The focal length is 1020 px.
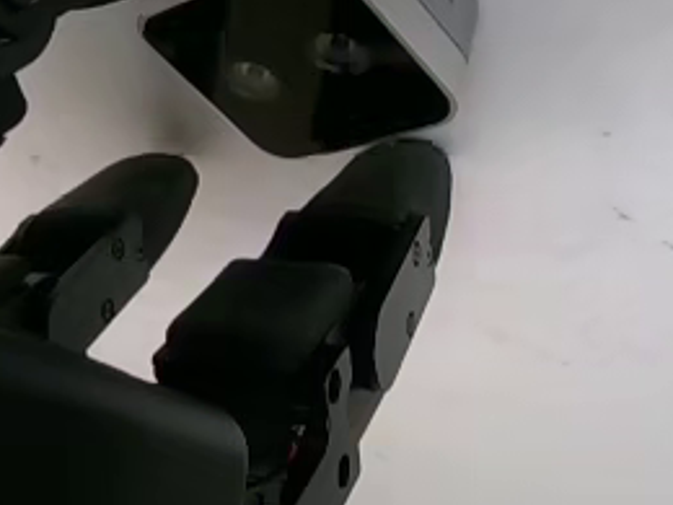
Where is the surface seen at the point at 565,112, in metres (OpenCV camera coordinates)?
(0.042, -0.026, 0.196)

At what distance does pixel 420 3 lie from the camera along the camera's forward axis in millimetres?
162

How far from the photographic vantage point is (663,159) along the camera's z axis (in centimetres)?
19.9

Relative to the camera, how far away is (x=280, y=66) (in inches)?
6.70

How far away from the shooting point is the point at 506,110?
19.9 cm

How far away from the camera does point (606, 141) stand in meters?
0.20

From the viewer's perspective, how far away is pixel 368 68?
166mm

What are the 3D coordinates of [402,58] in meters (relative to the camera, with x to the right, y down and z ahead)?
(0.010, -0.031, 0.162)

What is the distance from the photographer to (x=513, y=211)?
225 millimetres

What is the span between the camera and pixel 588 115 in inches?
7.69

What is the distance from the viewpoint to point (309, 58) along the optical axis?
16.7cm
